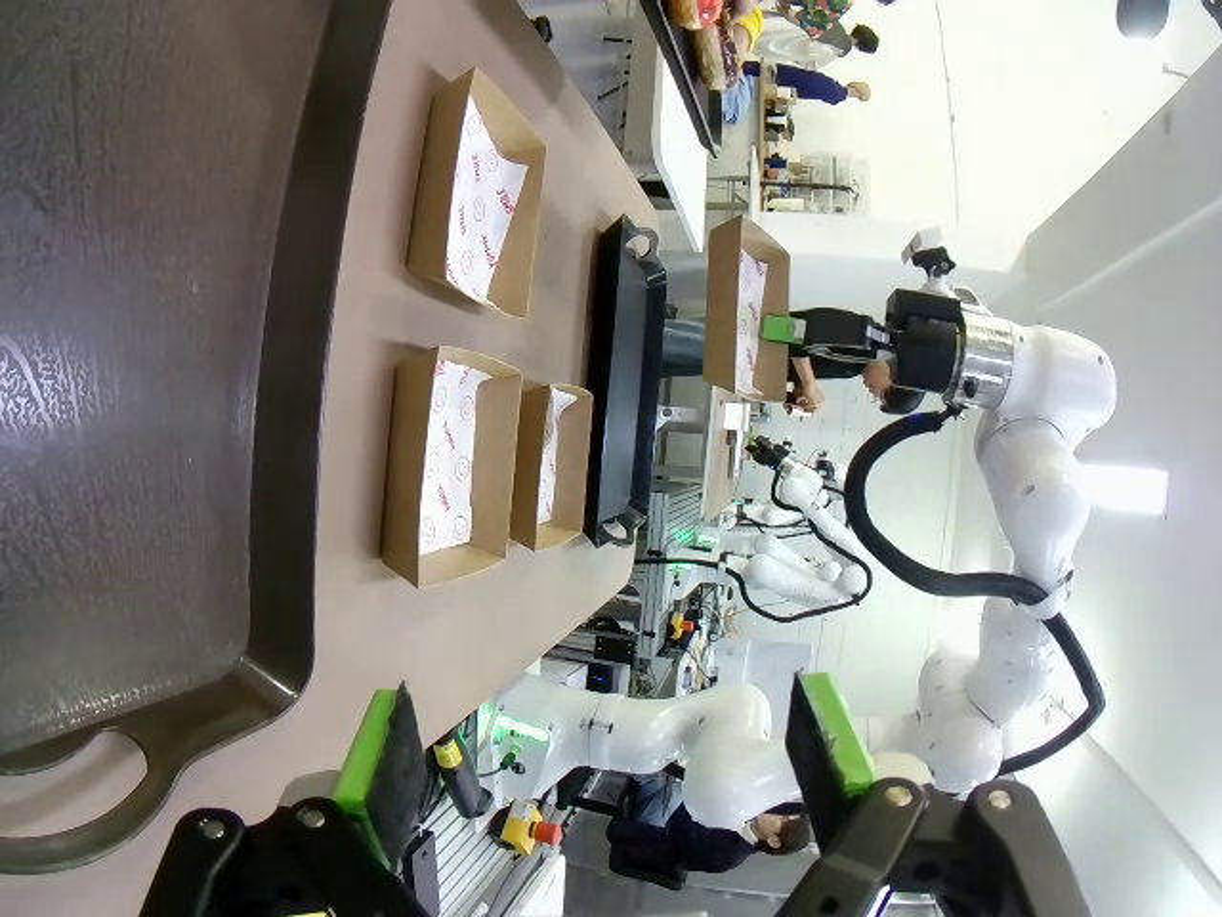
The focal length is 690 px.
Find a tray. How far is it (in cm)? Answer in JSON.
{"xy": [180, 157], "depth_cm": 21.5}
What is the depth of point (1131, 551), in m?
2.389
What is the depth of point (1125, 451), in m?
2.533
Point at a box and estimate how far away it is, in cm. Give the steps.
Position in the image: (499, 400)
Edge pixels: (440, 581), (460, 351)
Apparent size = sqrt((460 - 440)^2 + (581 - 351)^2) = 231 px
Real size ≈ 15.6 cm
Depth = focal length * real size / apparent size = 690 * 15.6 / 231 = 46.6 cm
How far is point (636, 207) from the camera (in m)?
0.915
